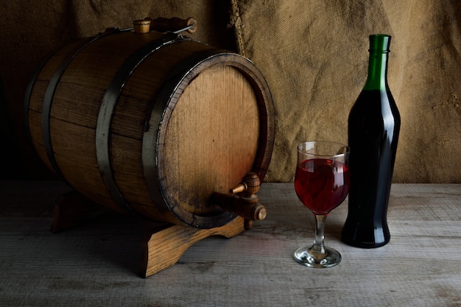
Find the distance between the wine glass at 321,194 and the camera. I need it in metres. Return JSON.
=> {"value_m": 1.117}
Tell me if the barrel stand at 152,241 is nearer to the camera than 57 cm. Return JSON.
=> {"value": false}
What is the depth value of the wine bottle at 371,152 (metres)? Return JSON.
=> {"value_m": 1.166}
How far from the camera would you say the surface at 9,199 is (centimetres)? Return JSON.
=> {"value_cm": 138.6}
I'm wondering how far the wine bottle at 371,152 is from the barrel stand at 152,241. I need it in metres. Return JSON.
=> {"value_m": 0.338}
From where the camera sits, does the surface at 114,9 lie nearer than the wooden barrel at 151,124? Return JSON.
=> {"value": false}
